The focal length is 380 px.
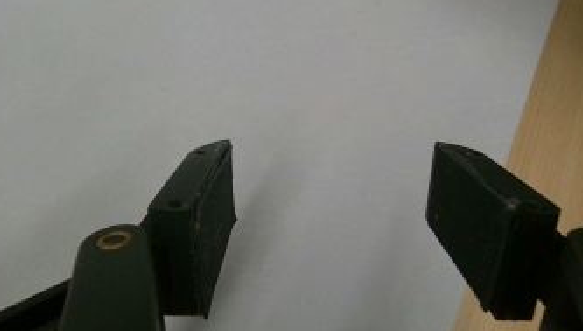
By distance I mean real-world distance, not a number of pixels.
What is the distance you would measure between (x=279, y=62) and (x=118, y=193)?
89mm

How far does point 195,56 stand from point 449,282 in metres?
0.146

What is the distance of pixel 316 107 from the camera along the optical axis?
172 mm

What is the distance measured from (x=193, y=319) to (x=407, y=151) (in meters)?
0.115

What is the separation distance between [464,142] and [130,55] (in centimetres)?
15.9

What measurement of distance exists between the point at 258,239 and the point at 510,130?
5.60 inches

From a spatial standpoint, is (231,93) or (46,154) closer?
(46,154)

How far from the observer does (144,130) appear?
0.150 metres

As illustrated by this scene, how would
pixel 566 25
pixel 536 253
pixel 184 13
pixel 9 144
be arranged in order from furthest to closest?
1. pixel 566 25
2. pixel 184 13
3. pixel 9 144
4. pixel 536 253

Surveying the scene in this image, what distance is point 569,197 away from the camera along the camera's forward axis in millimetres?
213

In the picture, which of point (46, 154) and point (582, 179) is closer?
point (46, 154)

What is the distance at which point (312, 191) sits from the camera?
15.9cm

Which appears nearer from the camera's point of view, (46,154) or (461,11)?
(46,154)

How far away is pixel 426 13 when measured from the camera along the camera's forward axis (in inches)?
8.12

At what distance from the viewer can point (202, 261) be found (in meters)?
0.077

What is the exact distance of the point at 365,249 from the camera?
0.156 m

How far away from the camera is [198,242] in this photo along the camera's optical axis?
0.248 ft

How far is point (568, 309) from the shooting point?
0.067 metres

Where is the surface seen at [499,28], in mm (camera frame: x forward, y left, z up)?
(216, -120, 79)

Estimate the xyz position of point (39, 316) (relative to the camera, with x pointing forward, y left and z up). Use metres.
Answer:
(0.064, 0.042, -0.025)

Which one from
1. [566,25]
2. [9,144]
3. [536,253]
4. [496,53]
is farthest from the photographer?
[566,25]

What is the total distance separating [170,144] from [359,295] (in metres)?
0.096

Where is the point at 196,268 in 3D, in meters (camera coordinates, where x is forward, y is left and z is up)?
(0.074, 0.018, -0.020)
